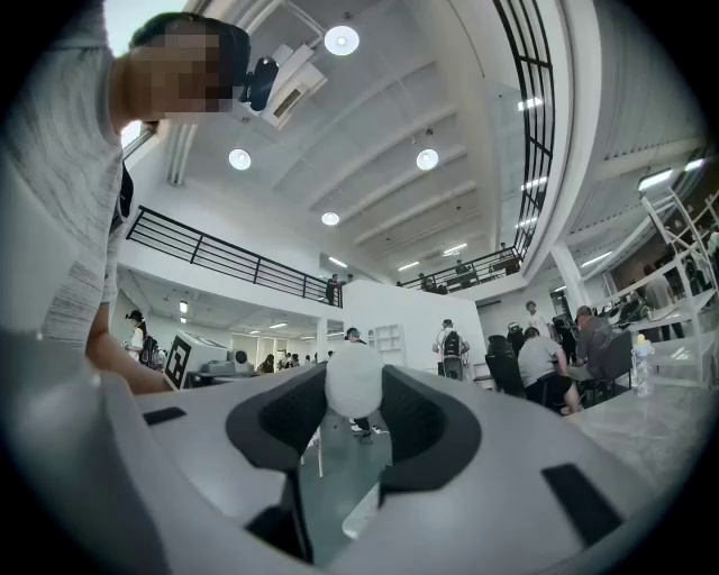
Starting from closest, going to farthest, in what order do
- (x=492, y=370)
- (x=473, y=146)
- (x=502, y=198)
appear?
(x=492, y=370) < (x=473, y=146) < (x=502, y=198)

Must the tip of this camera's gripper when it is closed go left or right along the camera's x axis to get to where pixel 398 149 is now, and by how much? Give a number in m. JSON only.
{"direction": "right", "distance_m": 1.171}

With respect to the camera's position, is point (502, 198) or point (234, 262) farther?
point (502, 198)

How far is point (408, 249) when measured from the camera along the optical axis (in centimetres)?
812.9

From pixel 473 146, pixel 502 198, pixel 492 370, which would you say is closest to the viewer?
pixel 492 370

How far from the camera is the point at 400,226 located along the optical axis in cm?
686.6

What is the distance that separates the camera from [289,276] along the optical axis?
4866 millimetres

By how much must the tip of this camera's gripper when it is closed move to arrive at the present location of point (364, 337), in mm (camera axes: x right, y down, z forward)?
(204, 1620, 4952)

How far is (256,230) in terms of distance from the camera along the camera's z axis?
4.506 metres

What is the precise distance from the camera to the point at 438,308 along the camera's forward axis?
13.194 ft

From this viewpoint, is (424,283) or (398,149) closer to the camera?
(398,149)

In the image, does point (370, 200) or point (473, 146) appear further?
point (370, 200)

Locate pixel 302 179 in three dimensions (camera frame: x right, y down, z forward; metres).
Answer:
(-1.764, -3.325, 4.757)

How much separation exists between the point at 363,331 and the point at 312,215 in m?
4.754

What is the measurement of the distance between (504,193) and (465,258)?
141.22 inches

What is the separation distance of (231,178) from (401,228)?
6575mm

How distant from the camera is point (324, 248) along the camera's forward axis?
641.5 cm

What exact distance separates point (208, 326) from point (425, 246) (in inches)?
428.84

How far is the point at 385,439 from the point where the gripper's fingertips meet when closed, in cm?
270.1

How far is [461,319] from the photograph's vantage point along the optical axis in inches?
141.48

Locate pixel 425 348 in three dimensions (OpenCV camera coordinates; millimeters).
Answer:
(1675, 1638, 3904)

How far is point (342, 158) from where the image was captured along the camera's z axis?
14.108 feet

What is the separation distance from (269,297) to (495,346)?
4.554 meters

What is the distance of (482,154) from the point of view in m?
3.373

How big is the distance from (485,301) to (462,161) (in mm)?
4691

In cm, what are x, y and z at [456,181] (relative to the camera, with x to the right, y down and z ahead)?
(345.9, -358.2, 491.8)

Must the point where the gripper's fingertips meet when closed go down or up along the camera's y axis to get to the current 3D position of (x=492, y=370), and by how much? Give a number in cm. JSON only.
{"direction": "down", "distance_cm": 86.3}
